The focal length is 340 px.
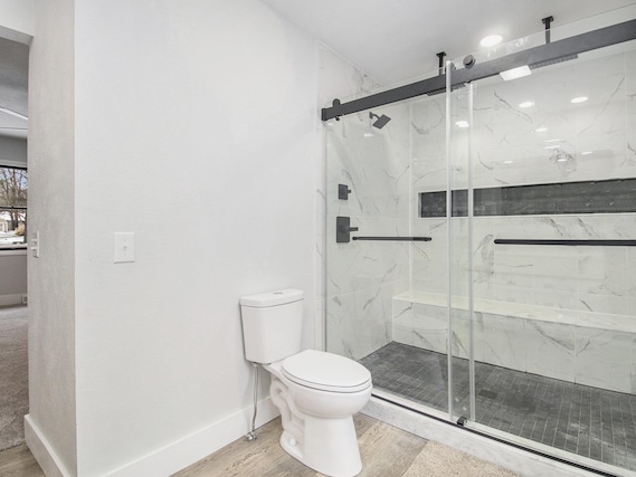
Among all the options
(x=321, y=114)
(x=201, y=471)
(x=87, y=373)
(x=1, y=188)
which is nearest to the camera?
(x=87, y=373)

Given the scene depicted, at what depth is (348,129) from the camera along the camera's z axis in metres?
2.53

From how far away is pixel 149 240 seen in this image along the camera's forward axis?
1.52m

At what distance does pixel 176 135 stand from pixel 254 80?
648 mm

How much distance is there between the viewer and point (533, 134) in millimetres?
2754

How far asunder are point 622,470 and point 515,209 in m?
1.88

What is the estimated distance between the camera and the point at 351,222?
261 centimetres

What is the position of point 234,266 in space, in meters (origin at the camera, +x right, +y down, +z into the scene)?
(-0.47, 0.15, 1.87)

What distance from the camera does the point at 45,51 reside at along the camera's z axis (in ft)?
4.95

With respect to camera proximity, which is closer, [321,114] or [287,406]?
[287,406]

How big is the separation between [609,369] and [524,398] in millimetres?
657

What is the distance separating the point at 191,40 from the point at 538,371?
10.2ft

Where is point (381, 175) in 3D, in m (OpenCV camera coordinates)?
(0.49, -0.49, 2.67)

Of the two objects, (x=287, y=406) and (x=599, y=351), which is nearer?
(x=287, y=406)

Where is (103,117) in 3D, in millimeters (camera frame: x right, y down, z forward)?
(-878, -493, 1369)

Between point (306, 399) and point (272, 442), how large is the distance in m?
0.50

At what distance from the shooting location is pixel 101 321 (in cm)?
137

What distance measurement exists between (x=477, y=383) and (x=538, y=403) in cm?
40

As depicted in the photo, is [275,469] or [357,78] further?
[357,78]

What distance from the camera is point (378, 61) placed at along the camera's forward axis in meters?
2.76

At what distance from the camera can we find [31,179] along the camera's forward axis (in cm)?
174

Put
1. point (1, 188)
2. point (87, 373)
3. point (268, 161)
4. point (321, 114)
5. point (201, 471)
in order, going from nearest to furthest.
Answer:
point (87, 373)
point (201, 471)
point (268, 161)
point (321, 114)
point (1, 188)

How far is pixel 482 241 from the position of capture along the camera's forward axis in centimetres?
264
